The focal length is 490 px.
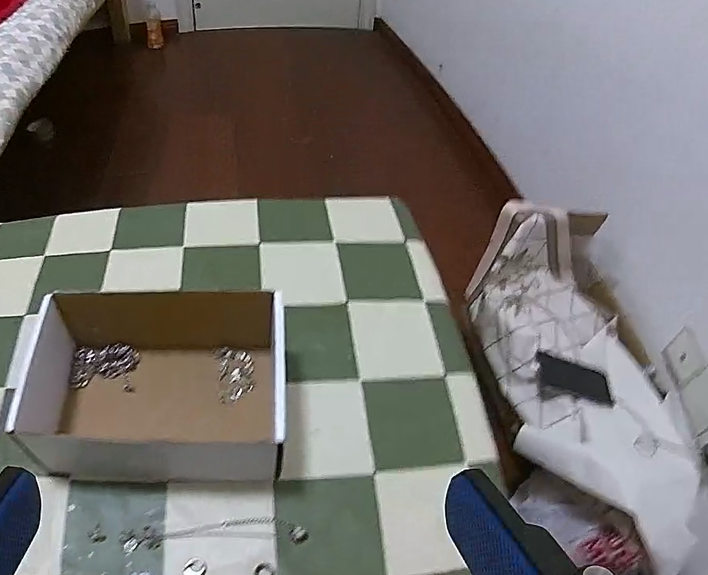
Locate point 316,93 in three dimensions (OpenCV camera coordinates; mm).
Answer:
(-107, -688, 1641)

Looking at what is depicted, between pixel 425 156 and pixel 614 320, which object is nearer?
pixel 614 320

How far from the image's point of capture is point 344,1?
205.3 centimetres

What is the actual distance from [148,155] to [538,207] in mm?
1047

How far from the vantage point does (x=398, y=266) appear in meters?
0.48

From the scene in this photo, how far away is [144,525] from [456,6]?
1645mm

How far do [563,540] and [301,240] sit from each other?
59.1 centimetres

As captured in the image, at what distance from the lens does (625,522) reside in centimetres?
54.9

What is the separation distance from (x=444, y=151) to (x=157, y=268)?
123.5 centimetres

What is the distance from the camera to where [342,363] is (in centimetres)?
39.6

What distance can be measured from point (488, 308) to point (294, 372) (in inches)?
19.55

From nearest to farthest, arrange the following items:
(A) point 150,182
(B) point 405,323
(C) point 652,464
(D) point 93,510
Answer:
(D) point 93,510 < (B) point 405,323 < (C) point 652,464 < (A) point 150,182

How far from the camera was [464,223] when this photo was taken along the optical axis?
1.27 m

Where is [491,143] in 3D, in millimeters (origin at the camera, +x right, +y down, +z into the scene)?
(421, -425, 1375)

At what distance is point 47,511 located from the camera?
0.881 ft

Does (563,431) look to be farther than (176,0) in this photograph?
No

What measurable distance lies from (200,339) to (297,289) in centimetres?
10.6

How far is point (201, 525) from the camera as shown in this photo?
290mm

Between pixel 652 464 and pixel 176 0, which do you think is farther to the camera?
pixel 176 0

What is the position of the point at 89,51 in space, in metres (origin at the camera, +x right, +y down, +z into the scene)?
(-1.125, -1.120, 1.805)

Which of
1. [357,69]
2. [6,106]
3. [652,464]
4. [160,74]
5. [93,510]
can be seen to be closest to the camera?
[93,510]

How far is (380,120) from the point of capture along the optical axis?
155.9 centimetres

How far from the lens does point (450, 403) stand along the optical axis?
389 mm
